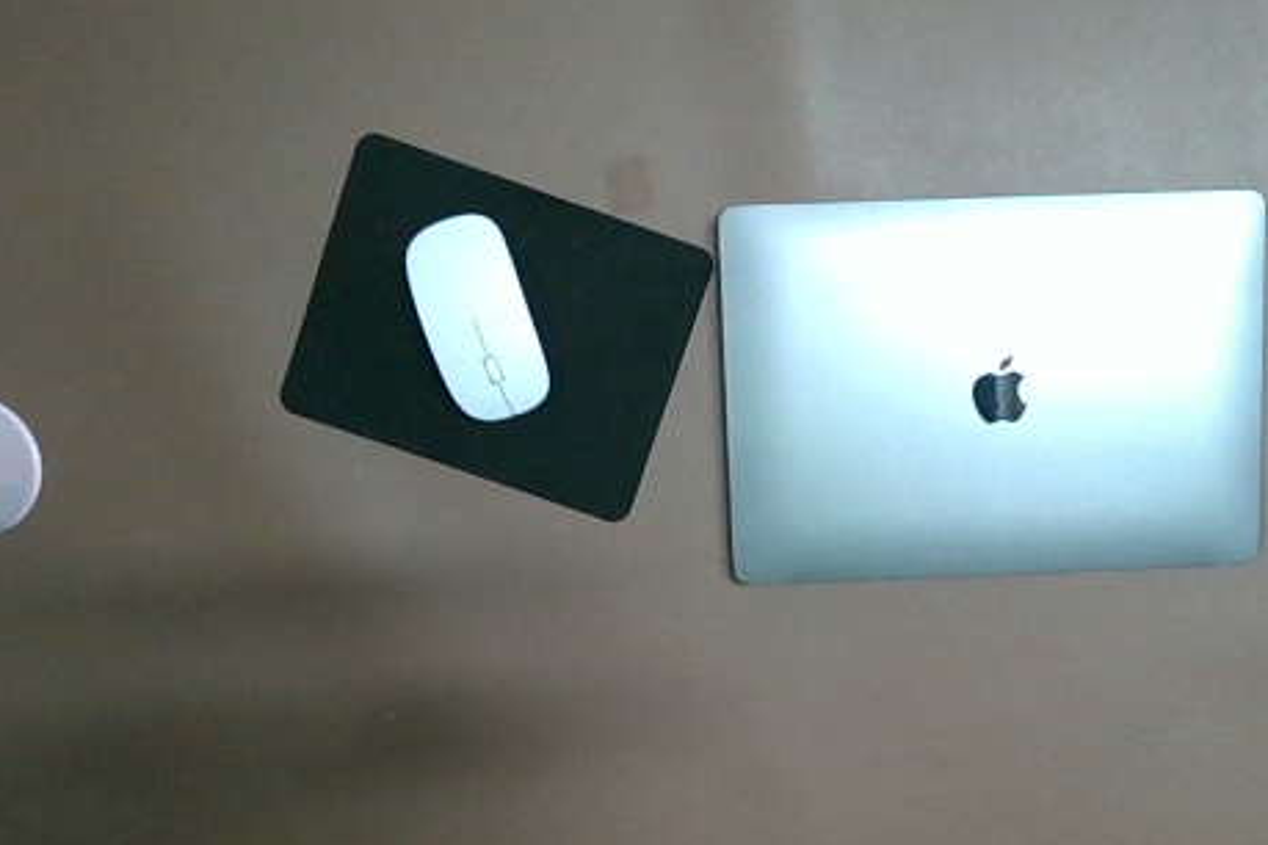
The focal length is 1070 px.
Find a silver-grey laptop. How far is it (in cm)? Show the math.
Location: (979, 385)
Edge pixels: (726, 395), (1262, 378)
Size in the image = sqrt((1262 - 726)**2 + (395 - 378)**2) = 536 px
Actual size ~ 30.1 cm
Distance from the camera = focal length * actual size / size in the image = 1070 * 30.1 / 536 = 60.1 cm
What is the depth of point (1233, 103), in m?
0.586
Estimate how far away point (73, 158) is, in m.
0.582
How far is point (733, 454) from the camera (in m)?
0.602
